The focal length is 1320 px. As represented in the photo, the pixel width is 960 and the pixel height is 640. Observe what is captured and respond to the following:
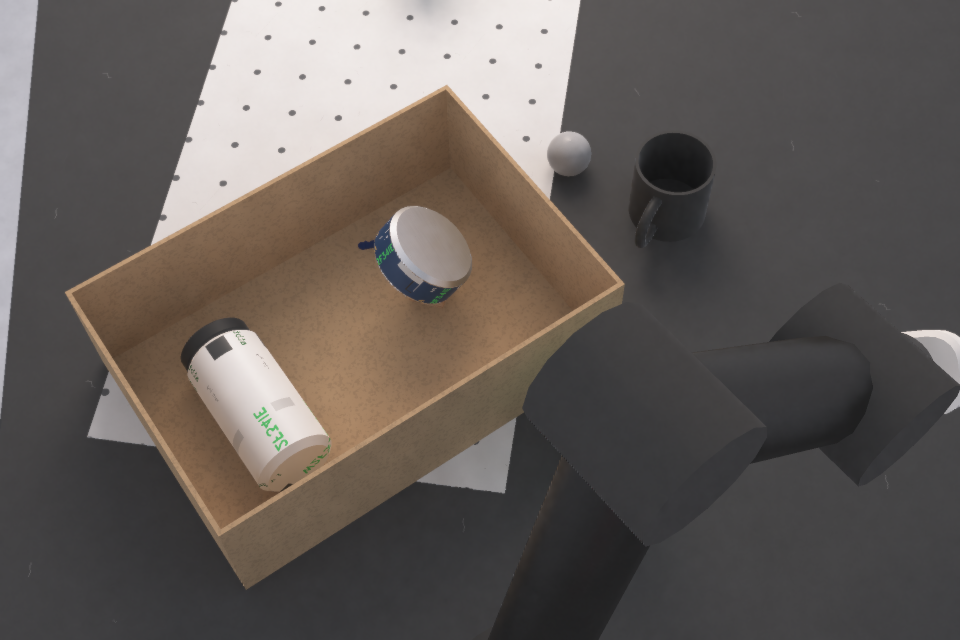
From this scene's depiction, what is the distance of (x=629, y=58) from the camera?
1.362 meters

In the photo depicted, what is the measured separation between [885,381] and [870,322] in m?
0.039

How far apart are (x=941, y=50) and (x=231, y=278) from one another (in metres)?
0.758

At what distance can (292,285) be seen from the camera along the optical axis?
1224mm

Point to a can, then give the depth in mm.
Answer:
(422,255), 1128 mm

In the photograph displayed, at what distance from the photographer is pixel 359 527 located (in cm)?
110.7

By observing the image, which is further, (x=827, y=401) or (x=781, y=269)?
(x=781, y=269)

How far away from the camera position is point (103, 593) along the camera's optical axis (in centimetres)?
108.2

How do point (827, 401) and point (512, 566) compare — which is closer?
point (827, 401)

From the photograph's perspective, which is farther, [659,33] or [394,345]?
[659,33]

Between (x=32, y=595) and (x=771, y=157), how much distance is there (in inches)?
30.99

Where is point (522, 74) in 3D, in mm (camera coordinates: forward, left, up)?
(1352, -44, 251)

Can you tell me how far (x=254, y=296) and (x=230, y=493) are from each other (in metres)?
0.196

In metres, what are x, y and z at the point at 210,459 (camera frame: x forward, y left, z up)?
(1.136, 0.232, -0.120)

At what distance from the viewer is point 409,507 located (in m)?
1.115

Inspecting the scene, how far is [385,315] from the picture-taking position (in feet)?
3.958

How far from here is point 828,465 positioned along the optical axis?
3.703ft

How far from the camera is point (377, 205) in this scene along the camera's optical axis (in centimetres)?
126.2
